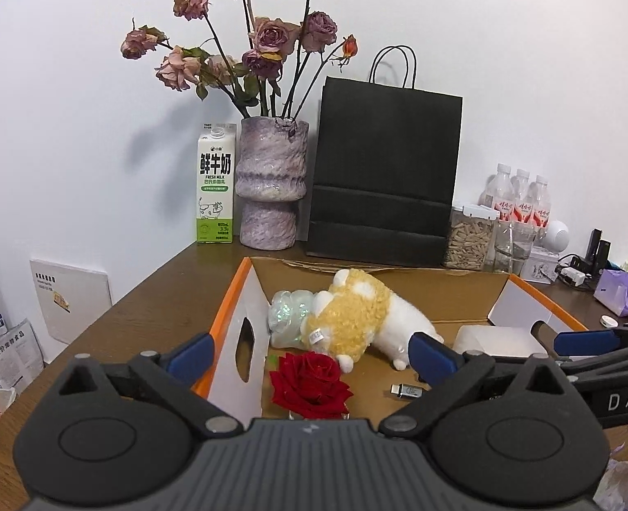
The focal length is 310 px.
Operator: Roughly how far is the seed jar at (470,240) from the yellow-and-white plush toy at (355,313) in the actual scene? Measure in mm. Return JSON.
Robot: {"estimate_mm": 419}
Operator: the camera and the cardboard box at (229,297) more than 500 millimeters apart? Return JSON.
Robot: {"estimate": false}
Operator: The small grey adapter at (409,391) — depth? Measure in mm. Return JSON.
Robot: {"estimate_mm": 221}
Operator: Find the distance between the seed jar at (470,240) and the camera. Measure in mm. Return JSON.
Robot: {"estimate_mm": 544}
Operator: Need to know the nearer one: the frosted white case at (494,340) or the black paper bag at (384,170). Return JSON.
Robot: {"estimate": "frosted white case"}
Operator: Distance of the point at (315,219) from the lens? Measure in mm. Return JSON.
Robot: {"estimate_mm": 545}
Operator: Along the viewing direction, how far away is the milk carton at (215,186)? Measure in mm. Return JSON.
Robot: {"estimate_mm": 552}
